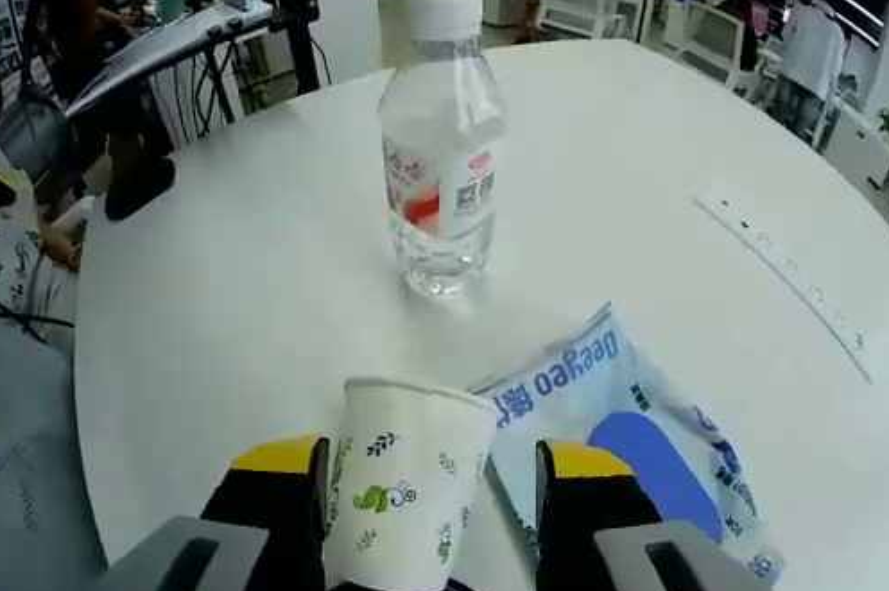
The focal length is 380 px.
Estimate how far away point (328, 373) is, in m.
0.210
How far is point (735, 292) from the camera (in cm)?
23.5
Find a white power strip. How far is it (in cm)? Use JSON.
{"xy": [723, 208], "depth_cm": 30.3}
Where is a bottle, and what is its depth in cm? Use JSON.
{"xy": [440, 108], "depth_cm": 14.7}
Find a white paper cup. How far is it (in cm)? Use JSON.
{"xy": [413, 450], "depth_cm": 12.3}
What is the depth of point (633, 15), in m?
2.403
